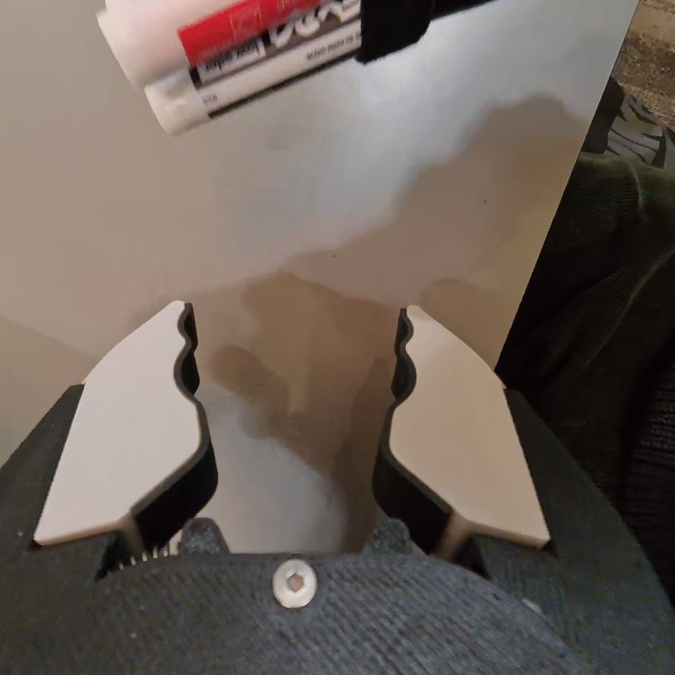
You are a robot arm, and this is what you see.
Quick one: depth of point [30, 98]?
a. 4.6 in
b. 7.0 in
b

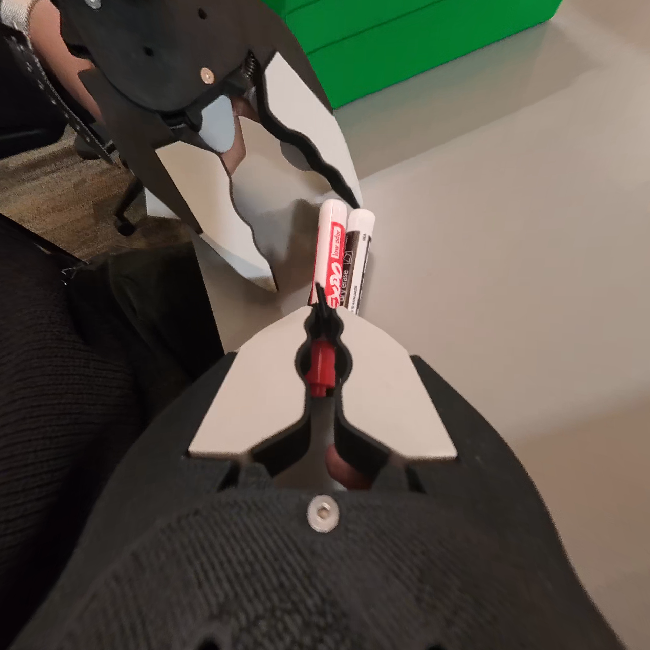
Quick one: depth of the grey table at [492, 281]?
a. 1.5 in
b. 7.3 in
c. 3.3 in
b

